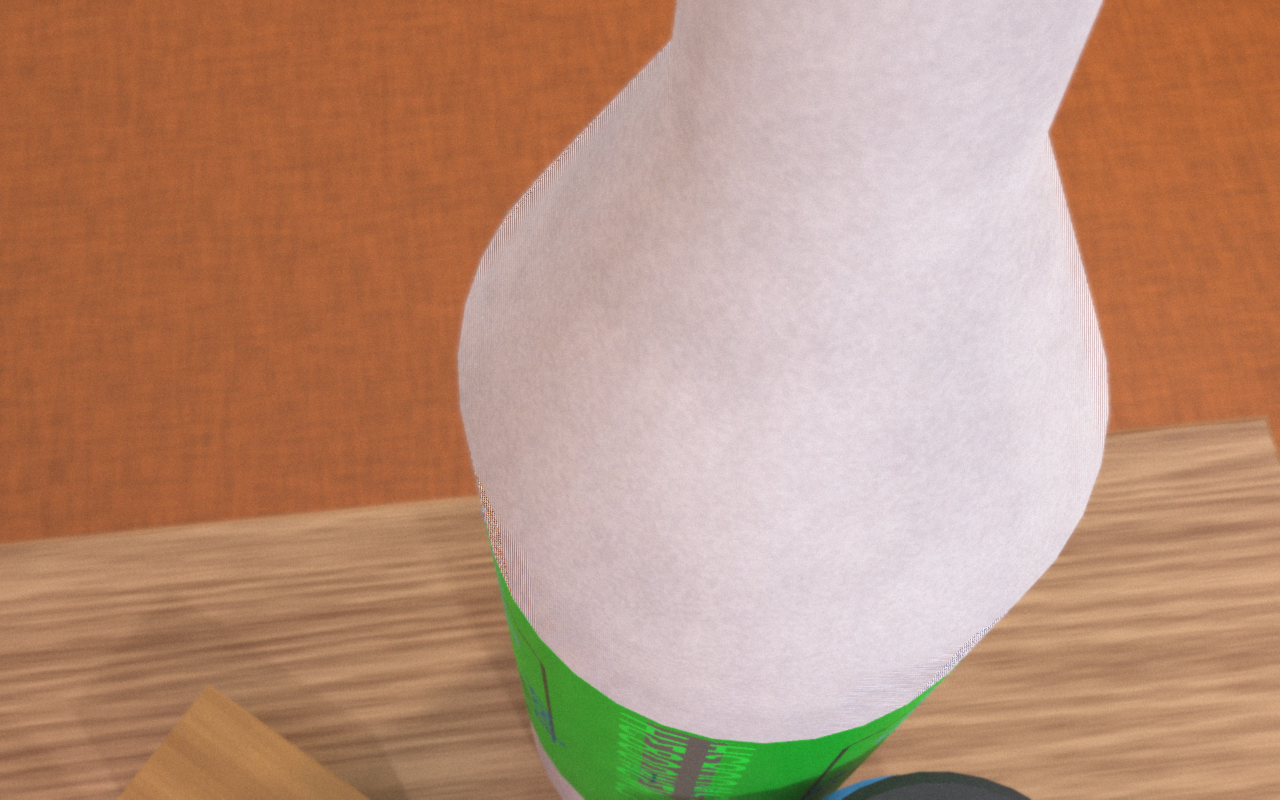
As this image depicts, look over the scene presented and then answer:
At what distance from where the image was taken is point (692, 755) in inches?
7.97

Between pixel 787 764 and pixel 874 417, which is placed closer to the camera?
pixel 874 417

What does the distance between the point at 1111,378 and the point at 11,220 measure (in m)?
1.04

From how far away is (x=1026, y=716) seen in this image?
34.2 cm

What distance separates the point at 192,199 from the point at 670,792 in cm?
127.1

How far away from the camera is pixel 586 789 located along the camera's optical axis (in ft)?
0.91

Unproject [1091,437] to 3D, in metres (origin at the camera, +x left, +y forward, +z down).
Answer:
(-0.049, 0.160, 0.004)

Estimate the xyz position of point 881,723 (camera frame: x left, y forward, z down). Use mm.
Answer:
(-33, 197, 44)

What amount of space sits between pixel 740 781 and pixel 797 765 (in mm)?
13

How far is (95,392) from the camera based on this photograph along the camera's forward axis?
132.1 cm

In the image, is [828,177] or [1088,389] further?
[1088,389]

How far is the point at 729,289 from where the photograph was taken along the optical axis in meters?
0.12

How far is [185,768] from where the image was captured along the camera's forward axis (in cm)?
30.9

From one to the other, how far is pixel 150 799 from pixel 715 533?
210mm

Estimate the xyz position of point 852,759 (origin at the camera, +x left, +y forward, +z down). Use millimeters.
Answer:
(-33, 226, 55)

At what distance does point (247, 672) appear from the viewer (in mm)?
341

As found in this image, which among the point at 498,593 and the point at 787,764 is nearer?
the point at 787,764

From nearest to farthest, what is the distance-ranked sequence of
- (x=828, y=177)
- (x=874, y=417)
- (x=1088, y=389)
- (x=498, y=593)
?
1. (x=828, y=177)
2. (x=874, y=417)
3. (x=1088, y=389)
4. (x=498, y=593)

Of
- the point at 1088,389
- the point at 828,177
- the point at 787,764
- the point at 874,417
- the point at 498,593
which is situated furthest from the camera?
the point at 498,593

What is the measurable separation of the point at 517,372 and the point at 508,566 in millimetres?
36

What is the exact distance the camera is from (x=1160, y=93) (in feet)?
4.86

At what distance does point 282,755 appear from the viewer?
12.22 inches

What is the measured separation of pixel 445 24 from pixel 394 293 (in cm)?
31.1
